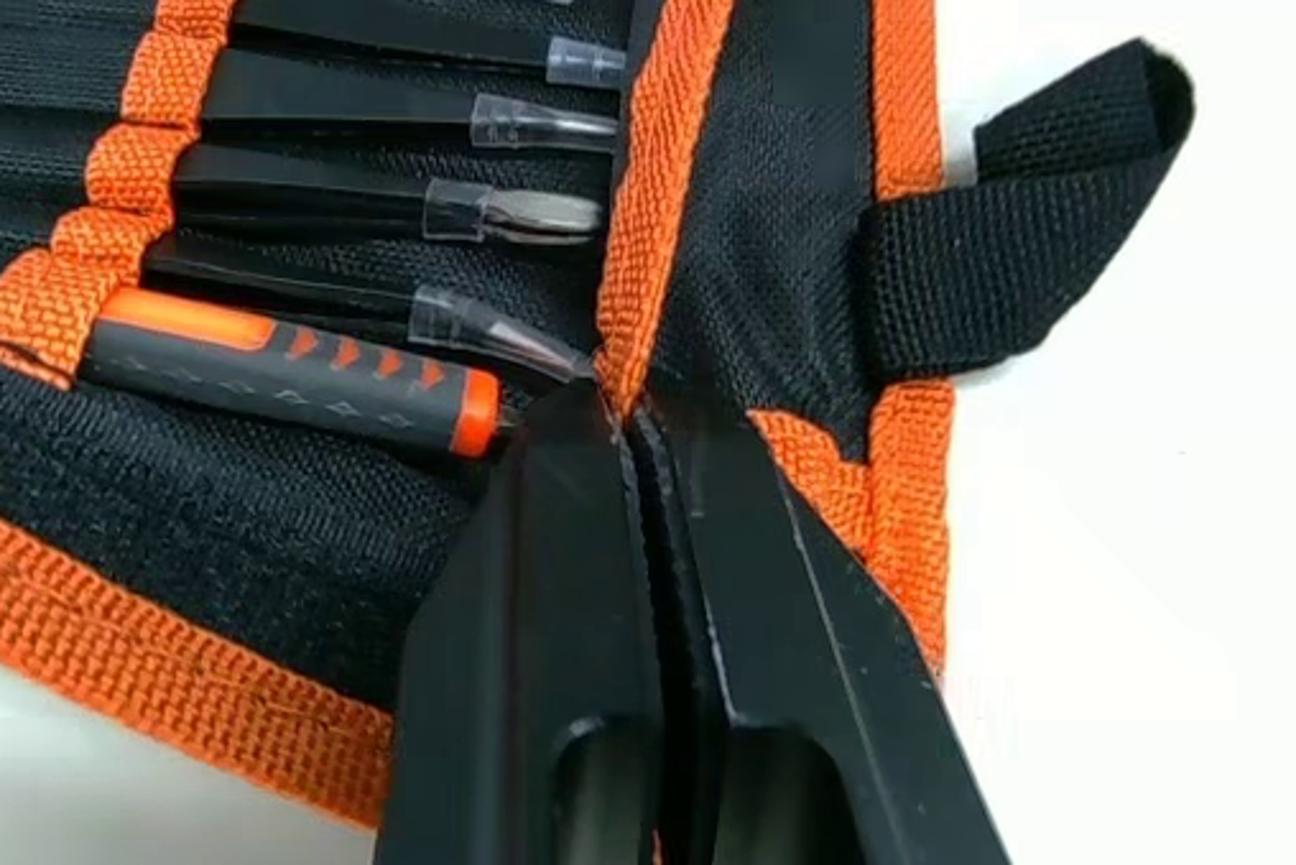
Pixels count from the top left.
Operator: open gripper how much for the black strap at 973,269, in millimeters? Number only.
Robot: 21
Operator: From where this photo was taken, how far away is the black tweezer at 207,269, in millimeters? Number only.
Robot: 111
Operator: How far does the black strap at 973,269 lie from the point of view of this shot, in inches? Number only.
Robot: 4.4
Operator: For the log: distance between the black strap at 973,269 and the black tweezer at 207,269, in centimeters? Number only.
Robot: 8.5
